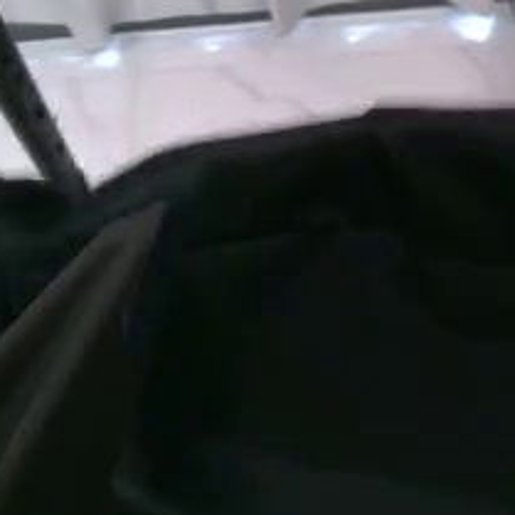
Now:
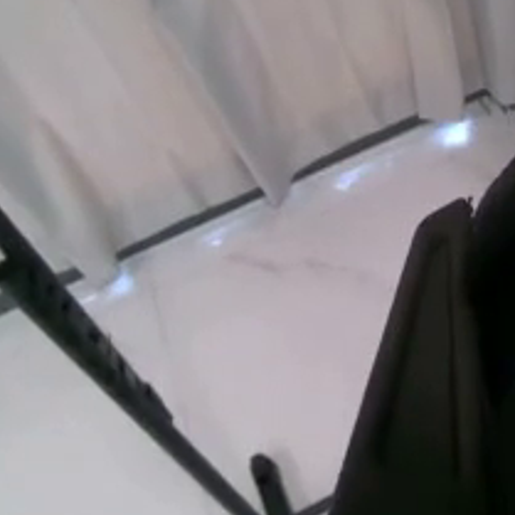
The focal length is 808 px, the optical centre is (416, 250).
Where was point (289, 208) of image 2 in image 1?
[292, 40]
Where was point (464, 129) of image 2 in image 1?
[486, 25]
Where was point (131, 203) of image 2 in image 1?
out of view
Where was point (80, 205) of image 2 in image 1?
out of view
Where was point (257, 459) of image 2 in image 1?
hidden
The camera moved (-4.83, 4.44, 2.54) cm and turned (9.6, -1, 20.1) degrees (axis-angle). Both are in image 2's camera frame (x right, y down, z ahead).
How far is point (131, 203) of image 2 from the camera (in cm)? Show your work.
Match in image 1: out of view, so can't triangulate
Depth ≈ 167.6 cm
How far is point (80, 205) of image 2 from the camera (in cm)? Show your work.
Match in image 1: out of view, so can't triangulate
Depth ≈ 158.7 cm
